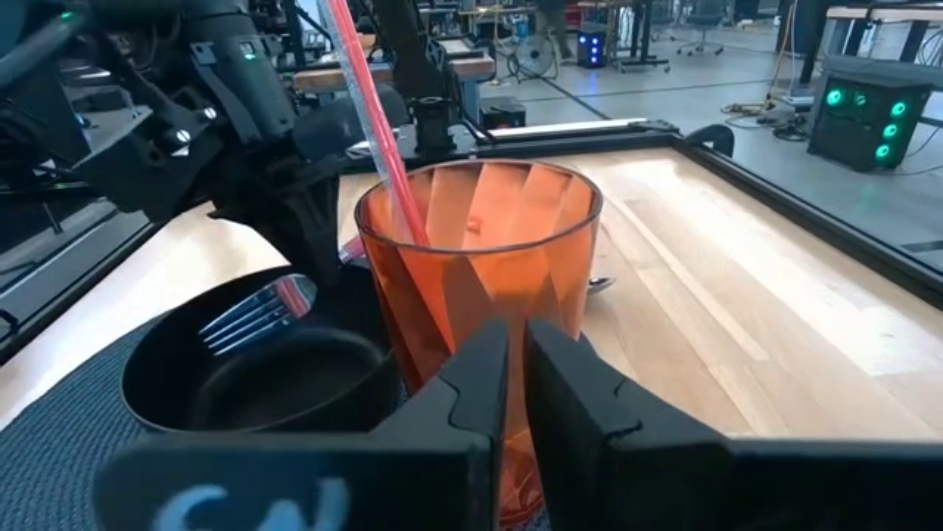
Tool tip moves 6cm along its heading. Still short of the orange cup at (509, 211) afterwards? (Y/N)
Y

